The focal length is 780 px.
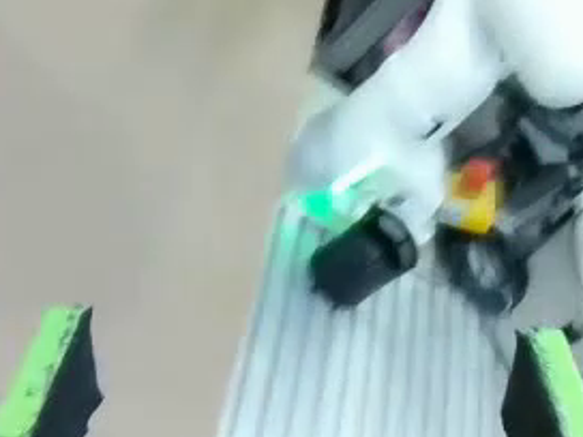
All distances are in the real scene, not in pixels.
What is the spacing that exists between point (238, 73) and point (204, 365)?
0.309 metres

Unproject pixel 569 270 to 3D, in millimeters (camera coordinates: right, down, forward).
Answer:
(411, 83, 1105)

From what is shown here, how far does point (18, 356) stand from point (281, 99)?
0.395 m

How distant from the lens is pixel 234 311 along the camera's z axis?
2.028 ft

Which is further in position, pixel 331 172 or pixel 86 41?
pixel 331 172

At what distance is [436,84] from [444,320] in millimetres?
316

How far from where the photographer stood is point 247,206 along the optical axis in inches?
26.72

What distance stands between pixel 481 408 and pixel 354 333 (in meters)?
0.208

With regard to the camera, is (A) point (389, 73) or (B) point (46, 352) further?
(A) point (389, 73)

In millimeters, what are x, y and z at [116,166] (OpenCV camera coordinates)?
(-140, -41, 613)

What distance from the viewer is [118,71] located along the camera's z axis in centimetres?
66.1

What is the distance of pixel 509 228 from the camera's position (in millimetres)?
1102

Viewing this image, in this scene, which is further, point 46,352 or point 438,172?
point 438,172

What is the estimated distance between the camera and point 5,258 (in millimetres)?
518

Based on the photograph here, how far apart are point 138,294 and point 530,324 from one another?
67.5 cm

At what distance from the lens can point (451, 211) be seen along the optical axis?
0.995m

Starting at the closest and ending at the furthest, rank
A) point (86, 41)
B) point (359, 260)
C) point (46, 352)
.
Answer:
point (46, 352), point (86, 41), point (359, 260)

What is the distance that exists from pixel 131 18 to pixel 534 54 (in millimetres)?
392

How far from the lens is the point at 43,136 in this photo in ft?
1.916

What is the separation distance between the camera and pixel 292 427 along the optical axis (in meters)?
0.776

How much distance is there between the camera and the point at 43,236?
21.43 inches

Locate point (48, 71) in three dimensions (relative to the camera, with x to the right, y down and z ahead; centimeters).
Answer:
(-20.2, -12.0, 61.4)

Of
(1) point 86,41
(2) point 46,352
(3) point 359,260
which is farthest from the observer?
(3) point 359,260
